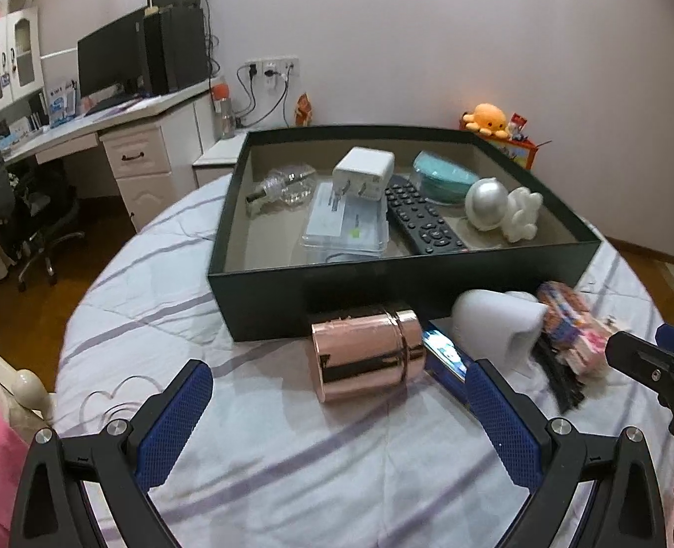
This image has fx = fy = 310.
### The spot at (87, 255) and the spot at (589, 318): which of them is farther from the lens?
the spot at (87, 255)

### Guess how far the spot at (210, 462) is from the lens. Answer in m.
roughly 0.120 m

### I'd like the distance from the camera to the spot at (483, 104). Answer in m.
roughly 1.025 m

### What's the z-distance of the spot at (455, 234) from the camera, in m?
roughly 0.237 m

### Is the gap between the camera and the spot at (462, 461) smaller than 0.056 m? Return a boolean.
false

